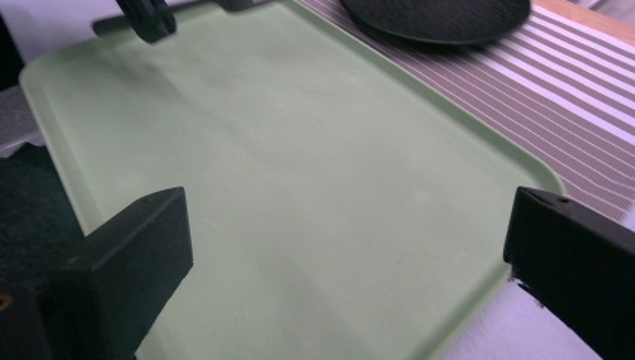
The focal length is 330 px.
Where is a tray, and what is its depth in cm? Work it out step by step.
Location: (298, 165)
Opposite edges: (63, 180), (554, 180)
Apparent size = 554 − 63 = 491 px
Actual size ≈ 33.1 cm
Depth = focal length × actual size / apparent size = 330 × 33.1 / 491 = 22.2 cm
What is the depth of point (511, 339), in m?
0.174
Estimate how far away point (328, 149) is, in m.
0.246
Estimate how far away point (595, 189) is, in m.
0.229
